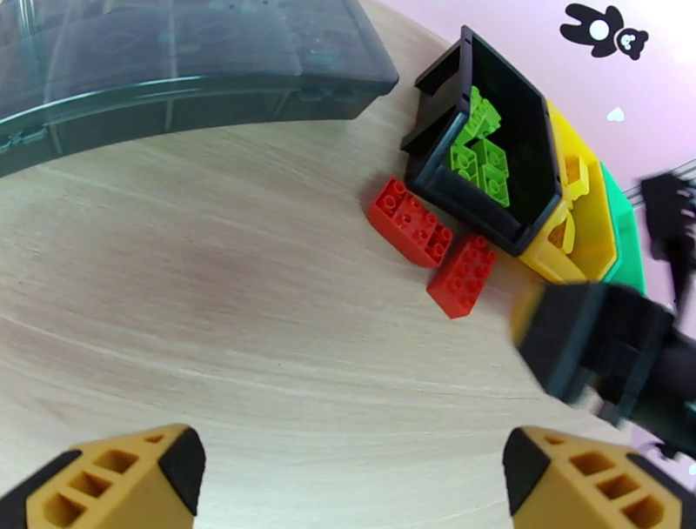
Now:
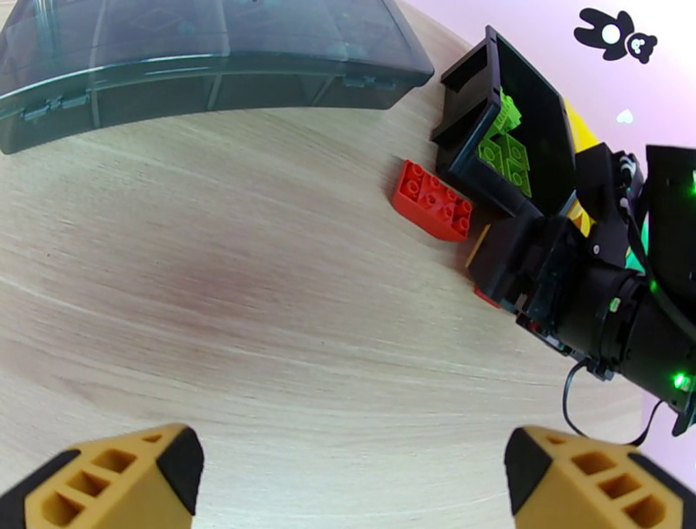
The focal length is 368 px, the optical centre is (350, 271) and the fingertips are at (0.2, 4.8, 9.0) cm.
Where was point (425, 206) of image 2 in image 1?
[400, 224]
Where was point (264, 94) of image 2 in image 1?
[220, 113]
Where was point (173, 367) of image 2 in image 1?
[135, 389]
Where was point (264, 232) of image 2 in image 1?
[221, 255]
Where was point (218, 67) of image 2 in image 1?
[170, 92]
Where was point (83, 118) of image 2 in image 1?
[46, 149]
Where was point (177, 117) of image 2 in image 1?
[136, 141]
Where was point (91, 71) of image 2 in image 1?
[46, 107]
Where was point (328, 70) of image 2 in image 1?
[282, 86]
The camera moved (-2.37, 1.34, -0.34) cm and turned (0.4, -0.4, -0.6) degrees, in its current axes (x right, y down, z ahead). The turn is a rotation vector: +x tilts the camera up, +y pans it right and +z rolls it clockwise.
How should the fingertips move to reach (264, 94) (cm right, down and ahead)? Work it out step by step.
Same point in image 1: (220, 113)
Lens distortion: too large to triangulate
Depth by eye ≈ 20.0 cm
Right of the camera ≈ -5.3 cm
Down from the camera ≈ -10.8 cm
Offset = (right, down, depth) - fingertips = (-5.3, -10.8, 20.0) - (0.2, 4.8, 9.0) = (-5.5, -15.6, 11.0) cm
Between the fingers? no
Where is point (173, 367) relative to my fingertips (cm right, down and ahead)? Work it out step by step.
Same point in image 1: (135, 389)
Lens distortion: too large to triangulate
Depth by eye ≈ 16.0 cm
Right of the camera ≈ -8.7 cm
Down from the camera ≈ 4.7 cm
Offset = (right, down, depth) - fingertips = (-8.7, 4.7, 16.0) - (0.2, 4.8, 9.0) = (-8.9, -0.1, 7.0) cm
Between the fingers? no
